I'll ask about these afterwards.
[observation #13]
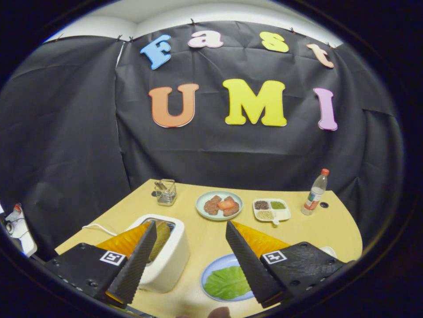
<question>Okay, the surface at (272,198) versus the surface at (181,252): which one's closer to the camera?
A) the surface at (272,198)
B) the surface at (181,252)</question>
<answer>B) the surface at (181,252)</answer>
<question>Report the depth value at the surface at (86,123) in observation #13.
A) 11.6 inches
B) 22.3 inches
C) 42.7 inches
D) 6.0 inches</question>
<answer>B) 22.3 inches</answer>
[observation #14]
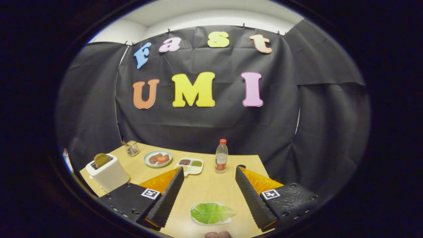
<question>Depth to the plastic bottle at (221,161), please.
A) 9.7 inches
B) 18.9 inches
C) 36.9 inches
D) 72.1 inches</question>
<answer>B) 18.9 inches</answer>
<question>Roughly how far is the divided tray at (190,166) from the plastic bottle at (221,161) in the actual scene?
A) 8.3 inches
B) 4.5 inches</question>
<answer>A) 8.3 inches</answer>
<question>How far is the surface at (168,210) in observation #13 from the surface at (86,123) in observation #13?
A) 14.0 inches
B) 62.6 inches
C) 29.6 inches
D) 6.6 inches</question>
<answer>C) 29.6 inches</answer>
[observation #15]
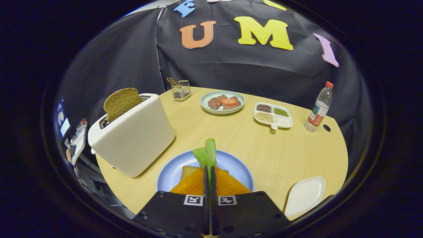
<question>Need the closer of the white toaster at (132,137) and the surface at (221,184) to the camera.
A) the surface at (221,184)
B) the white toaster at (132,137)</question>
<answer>A) the surface at (221,184)</answer>
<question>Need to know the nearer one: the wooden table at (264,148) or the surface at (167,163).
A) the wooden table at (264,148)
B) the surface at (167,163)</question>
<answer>B) the surface at (167,163)</answer>
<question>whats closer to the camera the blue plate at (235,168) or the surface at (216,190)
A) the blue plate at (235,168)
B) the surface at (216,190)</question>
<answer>B) the surface at (216,190)</answer>
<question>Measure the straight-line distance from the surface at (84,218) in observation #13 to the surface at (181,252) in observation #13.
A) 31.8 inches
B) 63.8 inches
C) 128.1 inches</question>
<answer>A) 31.8 inches</answer>
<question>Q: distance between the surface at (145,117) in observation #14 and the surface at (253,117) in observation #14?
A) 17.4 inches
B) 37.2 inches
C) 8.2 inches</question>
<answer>B) 37.2 inches</answer>
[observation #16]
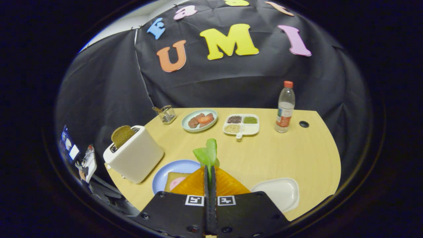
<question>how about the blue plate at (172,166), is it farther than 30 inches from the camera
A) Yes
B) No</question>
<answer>B) No</answer>
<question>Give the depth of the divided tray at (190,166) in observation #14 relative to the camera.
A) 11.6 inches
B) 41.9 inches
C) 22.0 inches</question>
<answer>C) 22.0 inches</answer>
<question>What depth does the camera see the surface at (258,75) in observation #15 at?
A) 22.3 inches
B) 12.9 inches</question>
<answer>A) 22.3 inches</answer>
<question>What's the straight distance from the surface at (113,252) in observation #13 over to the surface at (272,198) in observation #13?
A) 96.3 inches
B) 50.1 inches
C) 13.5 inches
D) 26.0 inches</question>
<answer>D) 26.0 inches</answer>
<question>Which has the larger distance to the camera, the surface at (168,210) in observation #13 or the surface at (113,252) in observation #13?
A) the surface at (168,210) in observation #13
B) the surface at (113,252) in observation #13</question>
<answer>A) the surface at (168,210) in observation #13</answer>
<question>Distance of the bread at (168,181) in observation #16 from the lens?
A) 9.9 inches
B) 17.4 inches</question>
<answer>A) 9.9 inches</answer>
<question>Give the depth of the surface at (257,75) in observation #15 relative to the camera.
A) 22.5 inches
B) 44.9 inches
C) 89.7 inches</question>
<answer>A) 22.5 inches</answer>
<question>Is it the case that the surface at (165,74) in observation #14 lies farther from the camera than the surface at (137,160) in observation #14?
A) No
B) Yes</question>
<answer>B) Yes</answer>
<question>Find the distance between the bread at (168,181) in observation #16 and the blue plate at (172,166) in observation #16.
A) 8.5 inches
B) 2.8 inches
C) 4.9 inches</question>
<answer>B) 2.8 inches</answer>
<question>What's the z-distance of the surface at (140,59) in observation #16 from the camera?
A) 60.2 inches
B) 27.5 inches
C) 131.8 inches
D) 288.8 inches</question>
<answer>B) 27.5 inches</answer>
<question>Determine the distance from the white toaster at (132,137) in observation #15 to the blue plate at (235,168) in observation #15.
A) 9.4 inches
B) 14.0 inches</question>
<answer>A) 9.4 inches</answer>
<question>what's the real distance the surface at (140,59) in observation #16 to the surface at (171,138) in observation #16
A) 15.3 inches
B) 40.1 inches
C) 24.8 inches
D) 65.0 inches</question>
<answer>B) 40.1 inches</answer>
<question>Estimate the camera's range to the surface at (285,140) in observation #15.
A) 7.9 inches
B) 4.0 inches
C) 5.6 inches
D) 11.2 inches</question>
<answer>D) 11.2 inches</answer>
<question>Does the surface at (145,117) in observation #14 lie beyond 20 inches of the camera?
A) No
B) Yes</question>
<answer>B) Yes</answer>
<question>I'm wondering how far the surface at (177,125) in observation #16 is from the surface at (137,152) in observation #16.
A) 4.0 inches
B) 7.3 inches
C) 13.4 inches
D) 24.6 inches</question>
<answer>C) 13.4 inches</answer>
